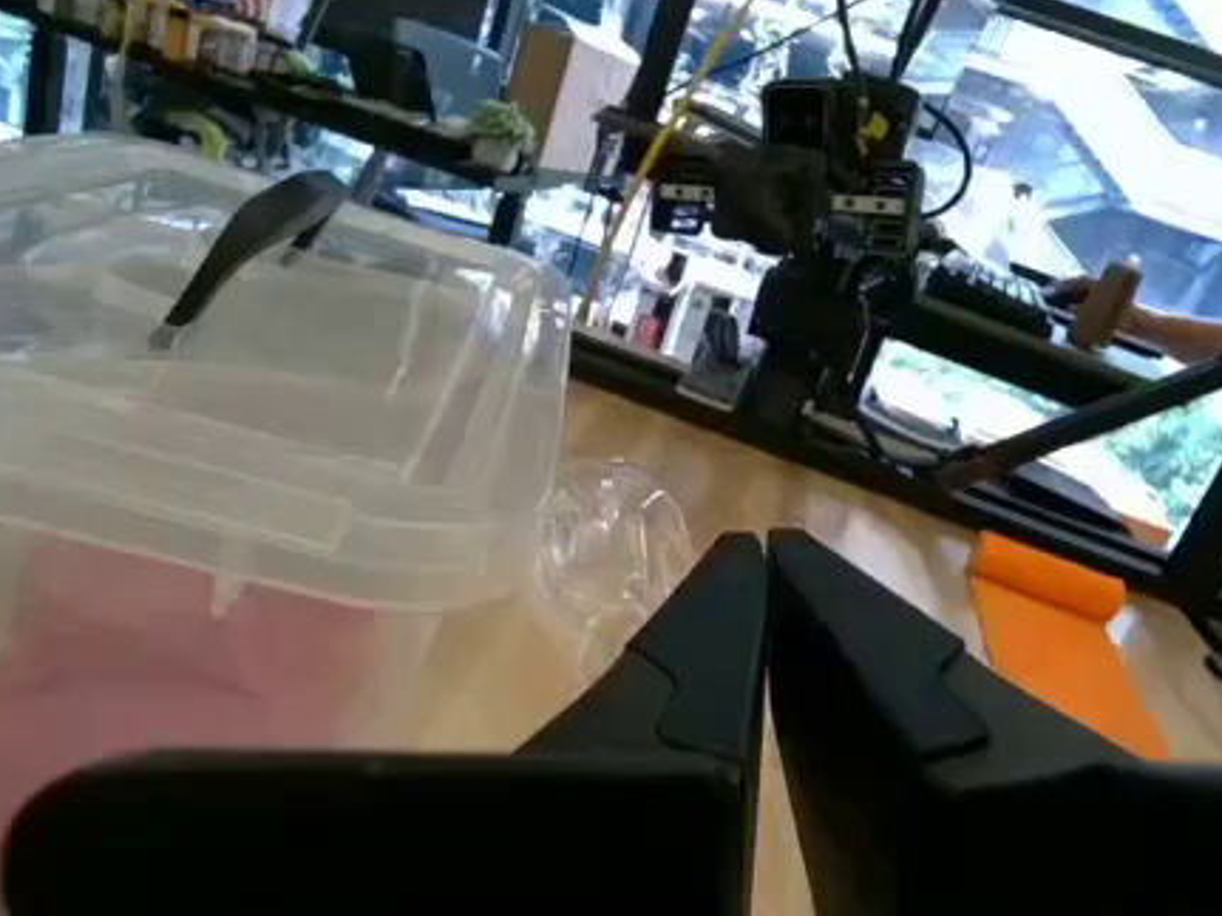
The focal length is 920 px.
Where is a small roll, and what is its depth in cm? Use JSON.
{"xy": [1047, 577], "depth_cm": 65.7}
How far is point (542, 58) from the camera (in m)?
2.39
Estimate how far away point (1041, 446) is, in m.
0.74
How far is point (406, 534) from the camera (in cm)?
16.0
